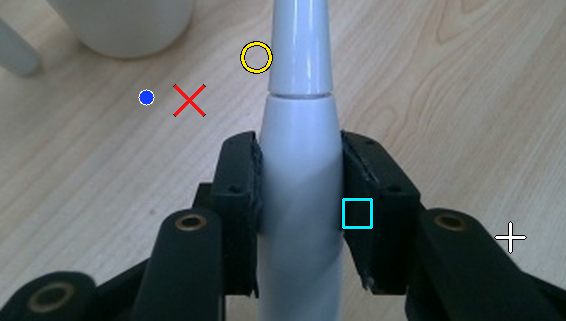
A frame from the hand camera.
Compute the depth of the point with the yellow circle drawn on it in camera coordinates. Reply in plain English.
The depth of the point with the yellow circle drawn on it is 207 mm.
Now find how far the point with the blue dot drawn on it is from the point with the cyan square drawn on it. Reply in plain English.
A straight line from the point with the cyan square drawn on it to the point with the blue dot drawn on it would be 148 mm long.
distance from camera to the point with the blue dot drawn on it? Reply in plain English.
Seen from the camera, the point with the blue dot drawn on it lies at a depth of 196 mm.
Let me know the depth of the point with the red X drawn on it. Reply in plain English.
Relative to the camera, the point with the red X drawn on it sits at a depth of 198 mm.
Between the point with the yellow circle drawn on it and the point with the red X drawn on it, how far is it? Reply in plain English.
Taking depth into account, the point with the red X drawn on it and the point with the yellow circle drawn on it are 45 mm apart.
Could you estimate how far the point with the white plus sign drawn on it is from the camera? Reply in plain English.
In this image, the depth of the point with the white plus sign drawn on it is roughly 200 mm.
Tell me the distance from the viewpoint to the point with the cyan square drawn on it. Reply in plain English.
The camera is separated from the point with the cyan square drawn on it by 88 mm.
